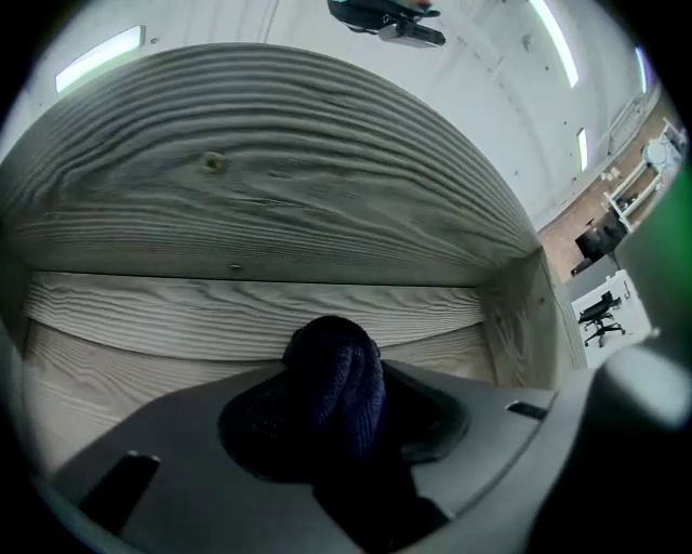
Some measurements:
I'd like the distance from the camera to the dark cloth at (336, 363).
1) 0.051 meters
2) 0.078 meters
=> 2) 0.078 meters
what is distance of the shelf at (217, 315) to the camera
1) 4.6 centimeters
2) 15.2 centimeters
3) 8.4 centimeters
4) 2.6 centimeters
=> 3) 8.4 centimeters
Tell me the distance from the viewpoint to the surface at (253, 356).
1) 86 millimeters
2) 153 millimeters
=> 1) 86 millimeters
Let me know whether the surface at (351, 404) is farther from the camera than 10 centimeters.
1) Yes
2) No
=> 2) No
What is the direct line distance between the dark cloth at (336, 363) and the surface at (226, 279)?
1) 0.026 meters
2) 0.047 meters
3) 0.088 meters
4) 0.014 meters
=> 3) 0.088 meters
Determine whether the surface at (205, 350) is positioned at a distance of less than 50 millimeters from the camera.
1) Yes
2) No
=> 2) No
